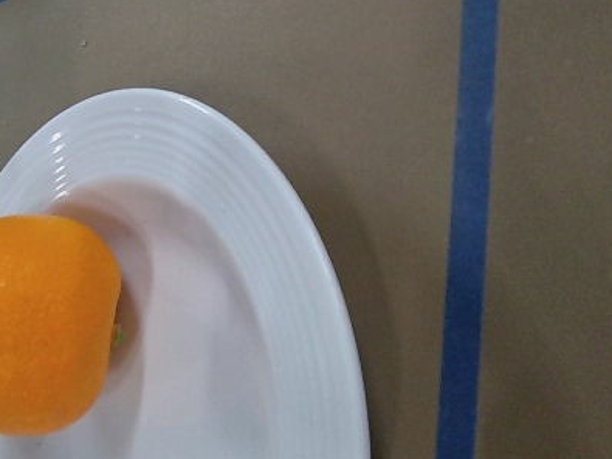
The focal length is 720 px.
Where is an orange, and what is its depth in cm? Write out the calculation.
Pixel: (25, 310)
Endpoints: (5, 433), (40, 215)
Size in pixels = √((40 − 5)² + (433 − 215)²) = 221 px
Actual size ≈ 7.3 cm
Depth = focal length × actual size / size in pixels = 720 × 7.3 / 221 = 23.8 cm
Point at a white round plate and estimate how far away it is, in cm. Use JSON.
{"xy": [217, 450], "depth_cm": 22.2}
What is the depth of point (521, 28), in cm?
18.4
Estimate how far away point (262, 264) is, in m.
0.19
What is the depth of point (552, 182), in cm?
17.2
